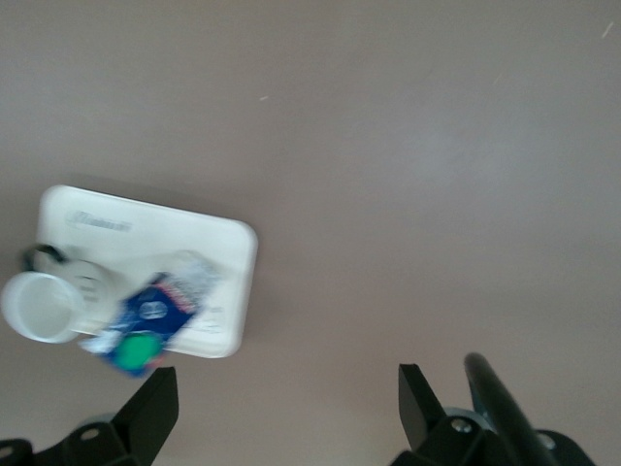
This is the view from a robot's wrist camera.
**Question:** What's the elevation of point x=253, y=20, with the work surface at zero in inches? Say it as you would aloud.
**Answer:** zero inches

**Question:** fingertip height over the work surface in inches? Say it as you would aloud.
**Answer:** sixteen inches

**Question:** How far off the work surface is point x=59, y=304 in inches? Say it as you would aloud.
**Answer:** two inches

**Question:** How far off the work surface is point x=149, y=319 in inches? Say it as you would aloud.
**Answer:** seven inches

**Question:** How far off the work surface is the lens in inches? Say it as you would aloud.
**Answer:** twenty-two inches

